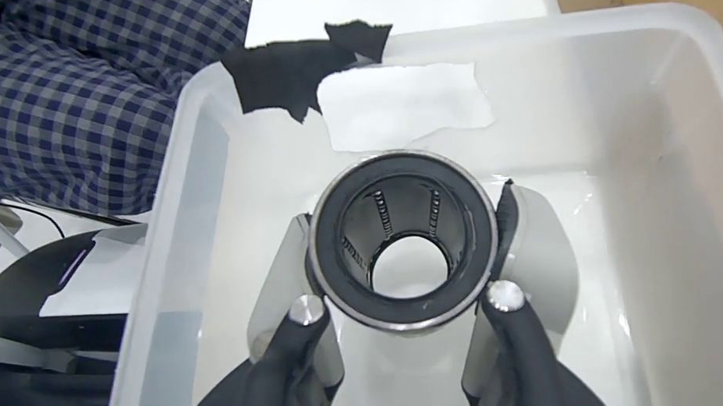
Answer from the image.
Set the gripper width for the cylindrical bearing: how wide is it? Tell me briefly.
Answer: It measures about 2.0 inches.
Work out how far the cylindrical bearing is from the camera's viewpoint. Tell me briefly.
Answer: About 3.9 inches from the camera.
